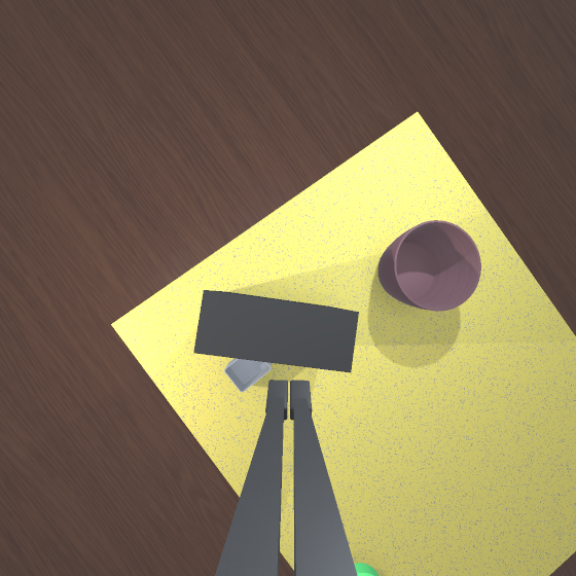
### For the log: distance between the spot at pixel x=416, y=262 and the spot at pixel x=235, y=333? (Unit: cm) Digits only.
39.2

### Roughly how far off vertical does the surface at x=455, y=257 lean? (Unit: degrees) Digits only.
8

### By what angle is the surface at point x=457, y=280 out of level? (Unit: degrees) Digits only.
82

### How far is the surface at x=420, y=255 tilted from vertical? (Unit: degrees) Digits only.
89

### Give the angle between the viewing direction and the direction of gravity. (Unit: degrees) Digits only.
4

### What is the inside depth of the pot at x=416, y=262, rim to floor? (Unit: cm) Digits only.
9.3

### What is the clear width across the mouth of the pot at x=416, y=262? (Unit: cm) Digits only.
14.3

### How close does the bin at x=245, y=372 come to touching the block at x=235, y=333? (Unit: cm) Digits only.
1.0

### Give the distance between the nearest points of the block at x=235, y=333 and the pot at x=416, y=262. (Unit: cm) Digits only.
10.0

